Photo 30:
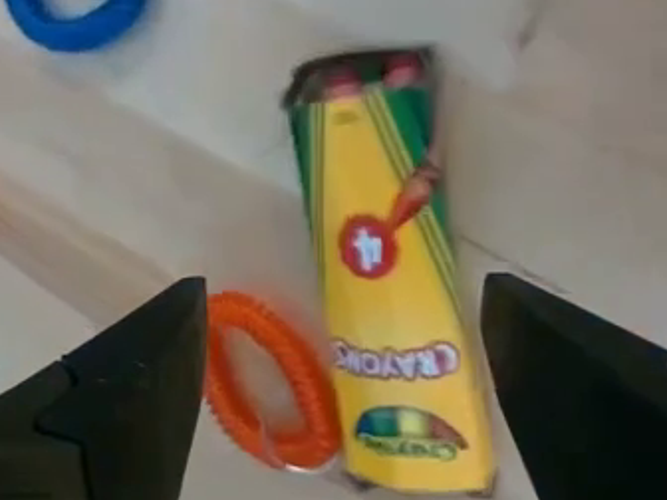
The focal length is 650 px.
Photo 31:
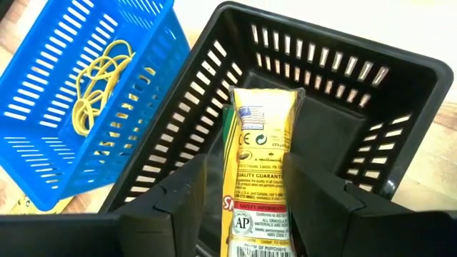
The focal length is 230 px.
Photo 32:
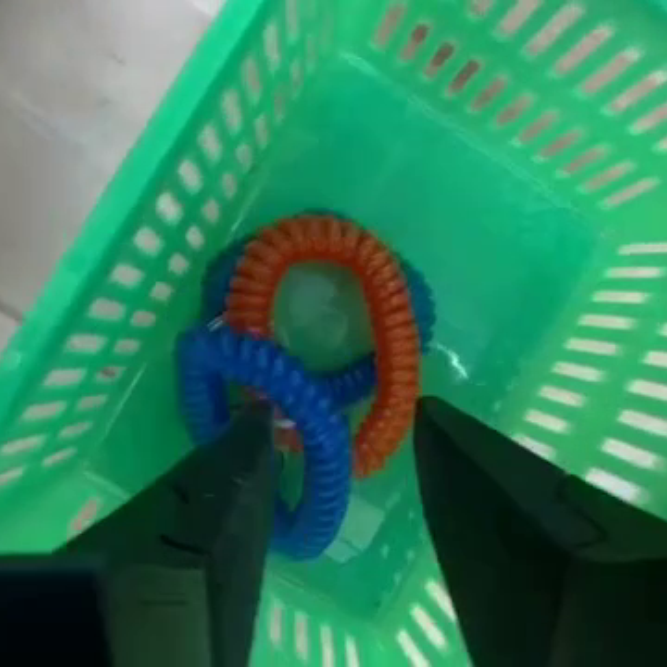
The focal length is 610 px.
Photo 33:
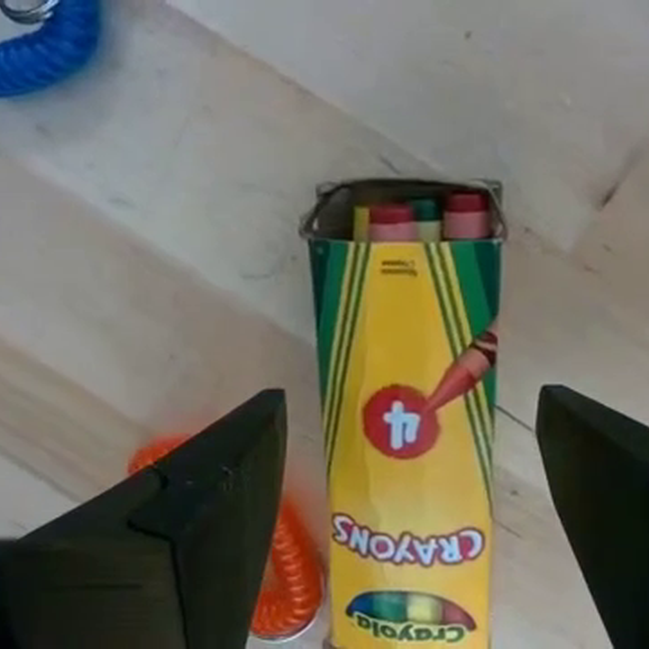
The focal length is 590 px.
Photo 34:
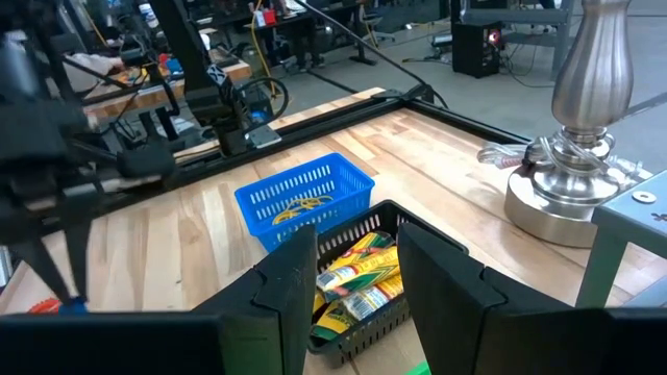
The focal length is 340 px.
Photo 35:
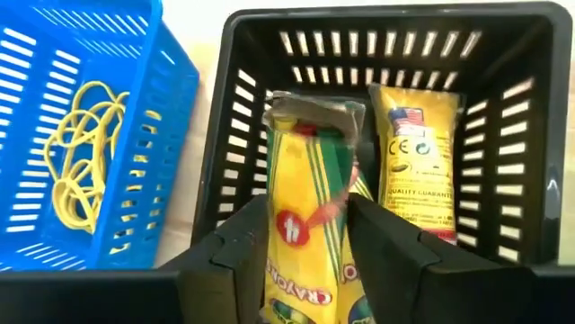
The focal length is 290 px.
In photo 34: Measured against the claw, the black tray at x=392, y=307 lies right.
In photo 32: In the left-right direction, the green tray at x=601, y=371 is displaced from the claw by 5.9 centimetres right.
